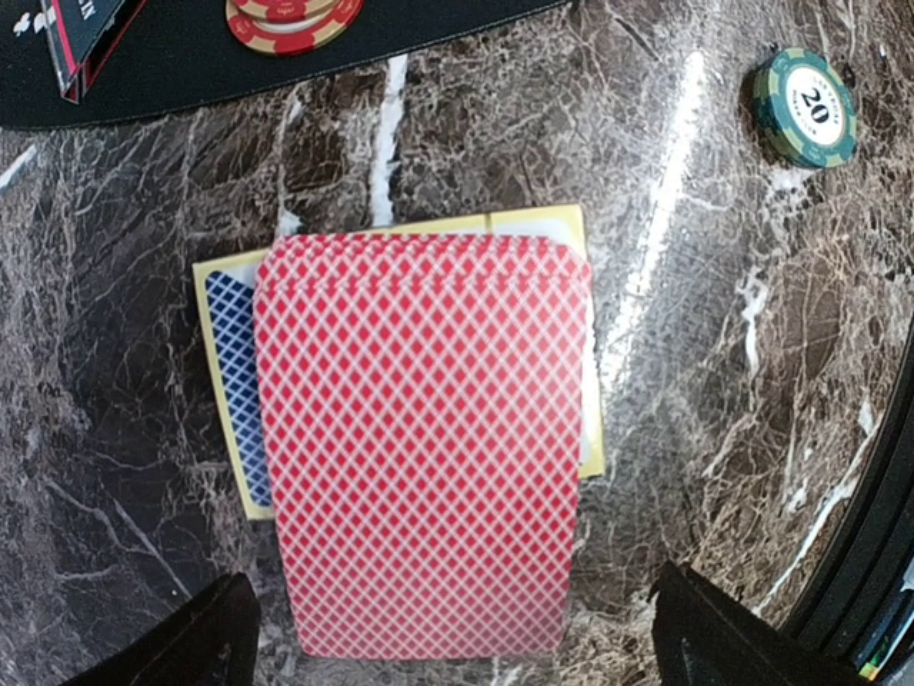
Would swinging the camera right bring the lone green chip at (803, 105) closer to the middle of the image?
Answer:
yes
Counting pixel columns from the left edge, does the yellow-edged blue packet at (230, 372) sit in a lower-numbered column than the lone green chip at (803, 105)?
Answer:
yes
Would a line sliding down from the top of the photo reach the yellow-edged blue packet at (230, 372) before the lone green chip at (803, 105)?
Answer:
no
